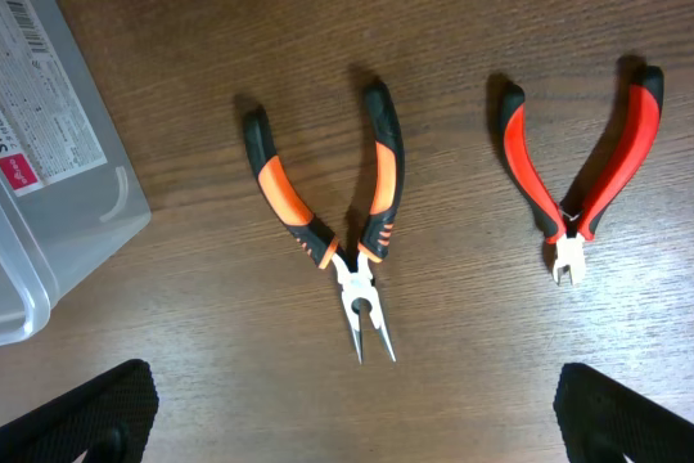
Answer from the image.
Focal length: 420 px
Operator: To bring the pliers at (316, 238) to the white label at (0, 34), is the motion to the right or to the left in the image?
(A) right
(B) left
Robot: B
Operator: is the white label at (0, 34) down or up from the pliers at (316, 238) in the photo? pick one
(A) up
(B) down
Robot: A
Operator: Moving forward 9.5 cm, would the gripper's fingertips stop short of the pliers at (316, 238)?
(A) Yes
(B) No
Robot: A
